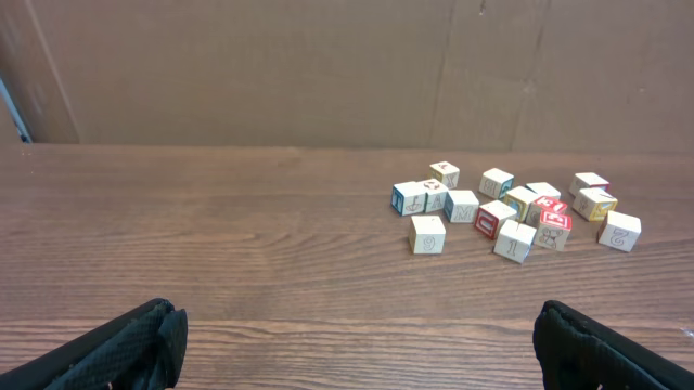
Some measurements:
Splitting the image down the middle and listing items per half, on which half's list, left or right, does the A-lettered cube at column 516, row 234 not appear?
left
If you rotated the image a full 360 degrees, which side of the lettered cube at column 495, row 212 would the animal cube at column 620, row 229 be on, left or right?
right
